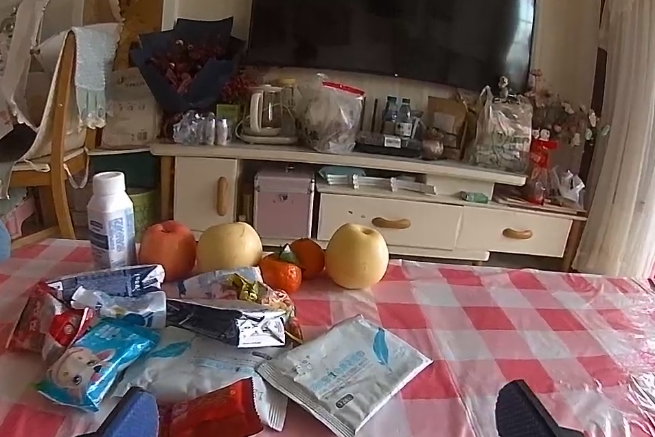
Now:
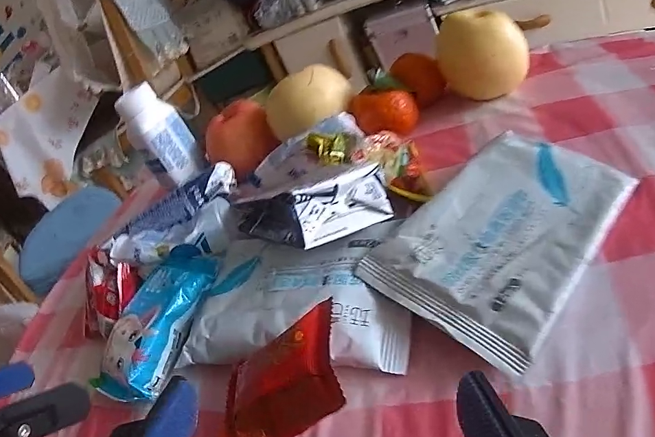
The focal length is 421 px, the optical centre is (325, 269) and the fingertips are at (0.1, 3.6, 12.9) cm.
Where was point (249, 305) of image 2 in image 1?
[183, 370]
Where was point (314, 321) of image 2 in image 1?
[242, 387]
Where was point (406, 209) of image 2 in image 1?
[289, 343]
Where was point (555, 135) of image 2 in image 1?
[387, 324]
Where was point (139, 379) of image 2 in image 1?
[92, 394]
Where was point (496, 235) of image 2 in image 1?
[342, 370]
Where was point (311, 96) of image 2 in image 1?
[237, 246]
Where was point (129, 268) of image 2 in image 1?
[91, 314]
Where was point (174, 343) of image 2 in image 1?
[115, 377]
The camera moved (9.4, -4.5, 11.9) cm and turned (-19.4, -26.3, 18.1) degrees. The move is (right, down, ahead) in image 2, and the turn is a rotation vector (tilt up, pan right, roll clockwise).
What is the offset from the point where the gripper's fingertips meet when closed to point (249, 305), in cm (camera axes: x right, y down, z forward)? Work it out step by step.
Same point in image 1: (183, 370)
Lens distortion: small
With the camera's turn undone = (183, 370) rotated by (19.4, 26.3, -18.1) degrees = (395, 231)
Disparity in x = 395 − 249 = 146 px
Pixels from centre = 395 − 325 = 70 px
Depth = (focal length × move right − pixels from centre × move ahead) ÷ disparity = (421 × 9.4 − 70 × 11.9) ÷ 146 = (3957.4 − 833) ÷ 146 = 3124.4 ÷ 146 = 21.4 cm
Right of the camera = (x − centre x) × depth ÷ focal length = (249 − 325) × 21.4 ÷ 421 = -3.9 cm
Down from the camera = (y − centre y) × depth ÷ focal length = (305 − 269) × 21.4 ÷ 421 = 1.8 cm
Offset = (right, down, depth) − fingertips = (-3.9, 1.8, 21.4) − (0.1, 3.6, 12.9) = (-4.0, -1.8, 8.5) cm
Between the fingers? no
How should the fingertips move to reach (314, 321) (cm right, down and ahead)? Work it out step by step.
Same point in image 1: (242, 387)
Lens distortion: small
With the camera's turn undone = (242, 387) rotated by (19.4, 26.3, -18.1) degrees = (455, 231)
Disparity in x = 455 − 314 = 141 px
Pixels from centre = 455 − 325 = 130 px
Depth = (focal length × move right − pixels from centre × move ahead) ÷ disparity = (421 × 9.4 − 130 × 11.9) ÷ 141 = (3957.4 − 1547) ÷ 141 = 2410.4 ÷ 141 = 17.1 cm
Right of the camera = (x − centre x) × depth ÷ focal length = (314 − 325) × 17.1 ÷ 421 = -0.4 cm
Down from the camera = (y − centre y) × depth ÷ focal length = (321 − 269) × 17.1 ÷ 421 = 2.1 cm
Offset = (right, down, depth) − fingertips = (-0.4, 2.1, 17.1) − (0.1, 3.6, 12.9) = (-0.5, -1.5, 4.2) cm
Between the fingers? no
